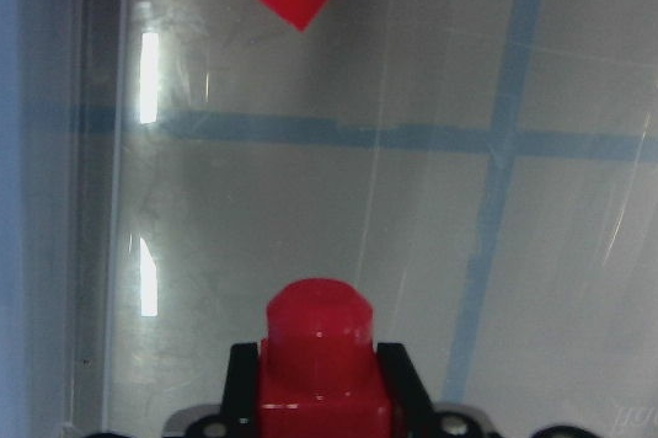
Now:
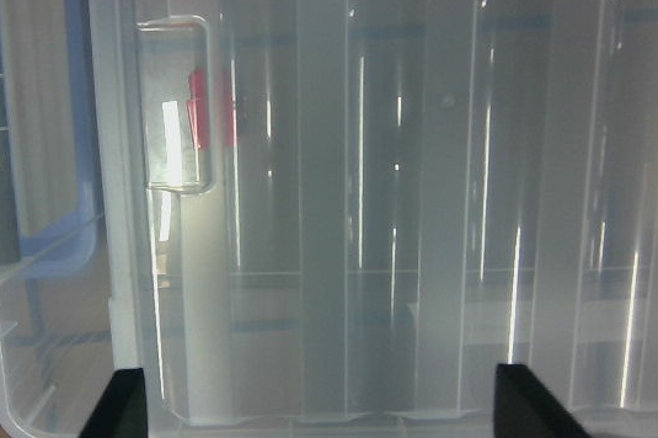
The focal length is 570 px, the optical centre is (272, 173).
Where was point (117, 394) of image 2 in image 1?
on the gripper
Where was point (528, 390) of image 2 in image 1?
on the gripper
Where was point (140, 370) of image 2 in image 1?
on the gripper
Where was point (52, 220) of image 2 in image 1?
out of view
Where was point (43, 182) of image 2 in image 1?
out of view
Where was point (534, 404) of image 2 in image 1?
on the gripper
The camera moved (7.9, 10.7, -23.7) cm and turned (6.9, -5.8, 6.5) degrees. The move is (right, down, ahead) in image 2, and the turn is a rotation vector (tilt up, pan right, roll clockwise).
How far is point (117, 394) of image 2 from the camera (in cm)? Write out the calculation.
In image 1: it moves with the camera, so can't triangulate
Estimated depth: about 13.1 cm
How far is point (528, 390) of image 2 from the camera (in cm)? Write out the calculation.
In image 1: it moves with the camera, so can't triangulate
Estimated depth: about 13.3 cm
